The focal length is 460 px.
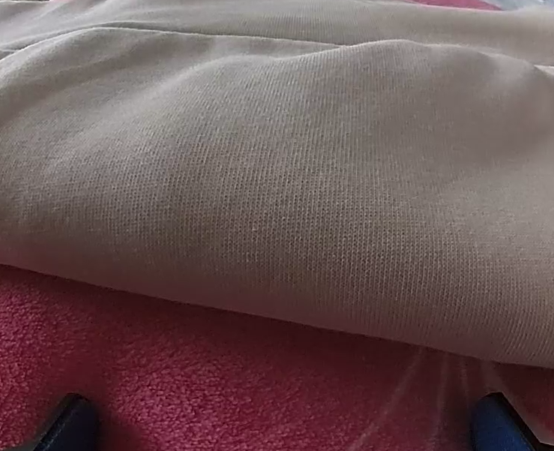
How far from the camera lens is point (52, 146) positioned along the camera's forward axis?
0.396 feet

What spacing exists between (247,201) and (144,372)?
60 millimetres

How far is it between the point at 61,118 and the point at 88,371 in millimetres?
77

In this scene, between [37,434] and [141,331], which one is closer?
[37,434]

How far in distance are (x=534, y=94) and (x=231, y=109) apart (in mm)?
93

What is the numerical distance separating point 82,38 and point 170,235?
97 mm

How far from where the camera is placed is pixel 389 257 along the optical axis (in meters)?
0.102

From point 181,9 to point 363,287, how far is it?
0.532 feet

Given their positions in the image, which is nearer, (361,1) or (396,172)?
(396,172)

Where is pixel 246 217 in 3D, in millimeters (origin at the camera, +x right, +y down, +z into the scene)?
(-7, -2, 106)

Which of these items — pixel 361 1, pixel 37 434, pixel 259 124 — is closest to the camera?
pixel 37 434

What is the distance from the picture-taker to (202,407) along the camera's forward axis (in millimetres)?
120

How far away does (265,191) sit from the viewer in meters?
0.107

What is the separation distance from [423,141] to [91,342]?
0.110m

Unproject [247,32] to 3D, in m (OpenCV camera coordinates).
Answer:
(-0.012, -0.079, 0.178)

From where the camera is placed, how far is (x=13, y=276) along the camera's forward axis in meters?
0.140

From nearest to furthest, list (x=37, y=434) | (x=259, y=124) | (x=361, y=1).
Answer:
1. (x=37, y=434)
2. (x=259, y=124)
3. (x=361, y=1)

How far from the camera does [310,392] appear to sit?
124 mm

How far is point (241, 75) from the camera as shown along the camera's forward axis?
12.8 cm

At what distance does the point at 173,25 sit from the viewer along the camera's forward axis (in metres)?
0.178

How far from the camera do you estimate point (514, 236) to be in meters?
0.100

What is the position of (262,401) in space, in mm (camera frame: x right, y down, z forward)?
(-4, 49, 122)

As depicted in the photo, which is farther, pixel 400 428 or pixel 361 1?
pixel 361 1
